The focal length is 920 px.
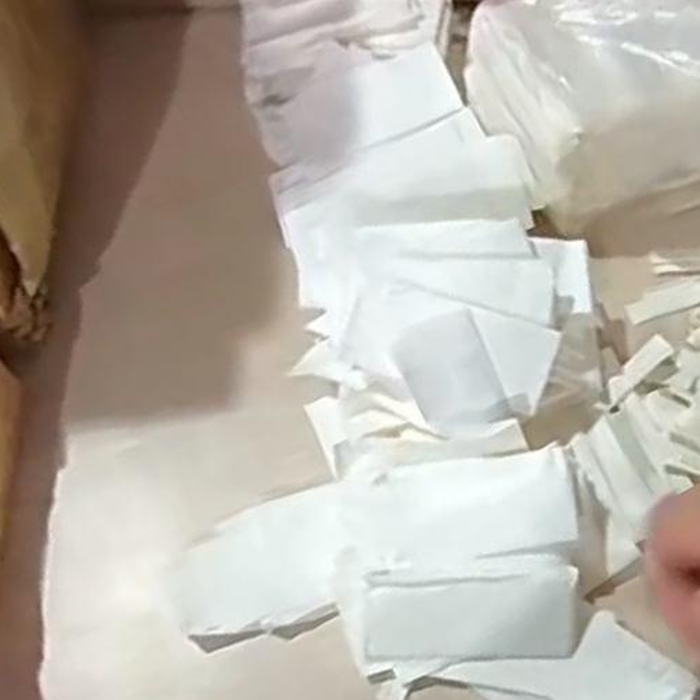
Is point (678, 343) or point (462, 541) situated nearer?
point (462, 541)

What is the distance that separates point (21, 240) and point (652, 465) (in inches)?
13.22

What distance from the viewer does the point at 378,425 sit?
447 mm

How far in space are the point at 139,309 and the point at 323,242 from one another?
0.145 meters

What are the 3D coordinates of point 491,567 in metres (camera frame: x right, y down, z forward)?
(0.064, 0.098, 0.402)

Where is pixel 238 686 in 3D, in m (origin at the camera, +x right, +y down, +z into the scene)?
(-0.051, 0.157, 0.428)

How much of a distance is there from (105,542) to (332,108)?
269mm

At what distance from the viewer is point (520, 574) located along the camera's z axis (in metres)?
0.399

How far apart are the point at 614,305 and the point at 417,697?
0.244 metres

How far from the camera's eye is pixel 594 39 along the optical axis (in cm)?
47.0

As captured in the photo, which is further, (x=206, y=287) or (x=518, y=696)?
(x=206, y=287)

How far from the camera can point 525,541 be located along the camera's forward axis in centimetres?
40.1

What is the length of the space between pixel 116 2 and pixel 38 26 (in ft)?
0.376

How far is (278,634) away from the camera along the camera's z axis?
43.7cm

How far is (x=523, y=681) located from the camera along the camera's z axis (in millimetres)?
408

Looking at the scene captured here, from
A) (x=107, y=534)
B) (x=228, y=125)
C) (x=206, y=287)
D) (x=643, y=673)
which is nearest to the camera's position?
(x=643, y=673)

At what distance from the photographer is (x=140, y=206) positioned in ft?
1.912

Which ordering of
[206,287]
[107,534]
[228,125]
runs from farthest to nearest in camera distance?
1. [228,125]
2. [206,287]
3. [107,534]

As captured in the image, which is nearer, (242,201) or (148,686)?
(148,686)

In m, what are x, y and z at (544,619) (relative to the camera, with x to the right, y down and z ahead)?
(0.088, 0.122, 0.402)

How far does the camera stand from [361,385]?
0.447 m

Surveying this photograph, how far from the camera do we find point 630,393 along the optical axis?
1.542ft

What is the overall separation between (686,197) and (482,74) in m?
0.162
